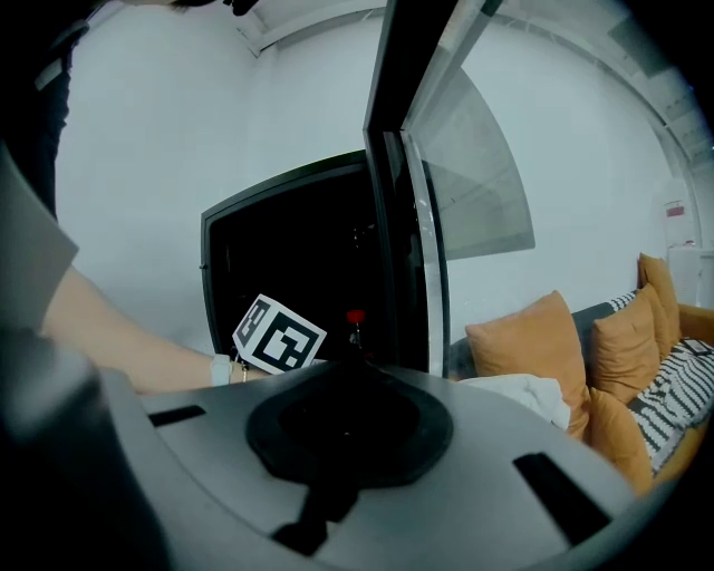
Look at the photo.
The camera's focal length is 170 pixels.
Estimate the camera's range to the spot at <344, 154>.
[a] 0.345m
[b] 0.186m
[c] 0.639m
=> b
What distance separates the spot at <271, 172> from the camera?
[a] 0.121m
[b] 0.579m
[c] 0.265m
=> b
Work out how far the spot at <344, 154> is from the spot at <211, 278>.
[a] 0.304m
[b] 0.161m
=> a
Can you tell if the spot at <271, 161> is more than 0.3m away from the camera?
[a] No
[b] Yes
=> b
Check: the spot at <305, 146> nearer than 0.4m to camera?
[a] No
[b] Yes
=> a
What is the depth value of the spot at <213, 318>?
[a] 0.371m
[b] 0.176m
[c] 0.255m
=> c
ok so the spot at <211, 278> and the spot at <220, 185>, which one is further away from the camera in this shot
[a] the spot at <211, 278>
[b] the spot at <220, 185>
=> b
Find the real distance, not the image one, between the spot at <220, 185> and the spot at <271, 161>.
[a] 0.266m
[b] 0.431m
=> a
